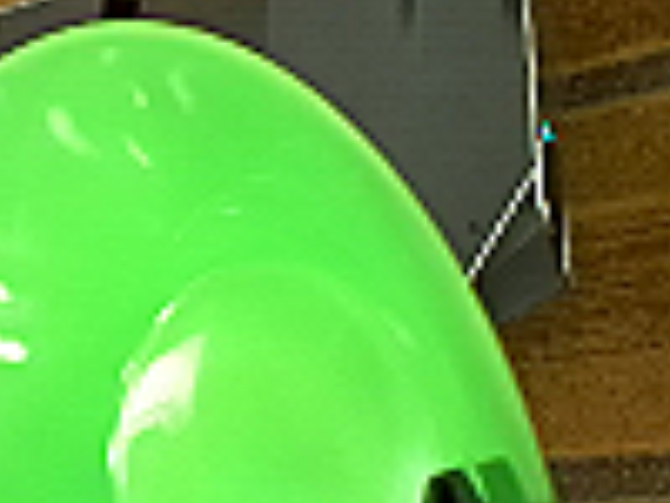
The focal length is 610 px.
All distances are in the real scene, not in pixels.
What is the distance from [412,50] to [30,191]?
1.132 ft

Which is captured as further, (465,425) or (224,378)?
(224,378)

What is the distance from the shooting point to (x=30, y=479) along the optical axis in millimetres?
186

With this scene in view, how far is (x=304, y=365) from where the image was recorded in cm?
18.0

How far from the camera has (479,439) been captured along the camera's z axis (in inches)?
5.28

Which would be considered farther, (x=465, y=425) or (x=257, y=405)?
(x=257, y=405)

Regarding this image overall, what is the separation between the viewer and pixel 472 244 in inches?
16.91

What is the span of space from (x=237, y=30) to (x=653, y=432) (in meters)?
0.603

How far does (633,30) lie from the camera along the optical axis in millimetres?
667

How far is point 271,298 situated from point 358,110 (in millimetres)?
318

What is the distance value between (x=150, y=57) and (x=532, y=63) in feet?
1.151

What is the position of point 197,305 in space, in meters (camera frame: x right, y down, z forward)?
(-0.042, 0.017, 0.191)

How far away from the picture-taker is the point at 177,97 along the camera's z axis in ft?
0.547

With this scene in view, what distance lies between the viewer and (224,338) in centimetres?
18.8

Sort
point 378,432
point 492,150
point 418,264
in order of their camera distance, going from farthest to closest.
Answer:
point 492,150
point 378,432
point 418,264

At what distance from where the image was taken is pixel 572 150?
26.98 inches

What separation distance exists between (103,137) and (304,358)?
0.286 feet

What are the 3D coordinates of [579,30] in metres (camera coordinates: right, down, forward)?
(0.289, -0.262, 0.689)

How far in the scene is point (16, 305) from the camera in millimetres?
191

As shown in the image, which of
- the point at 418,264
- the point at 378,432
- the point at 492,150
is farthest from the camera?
the point at 492,150

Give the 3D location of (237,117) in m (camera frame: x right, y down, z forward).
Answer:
(-0.025, -0.035, 0.161)

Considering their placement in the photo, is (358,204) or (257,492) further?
(257,492)

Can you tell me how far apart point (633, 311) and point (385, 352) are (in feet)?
1.920
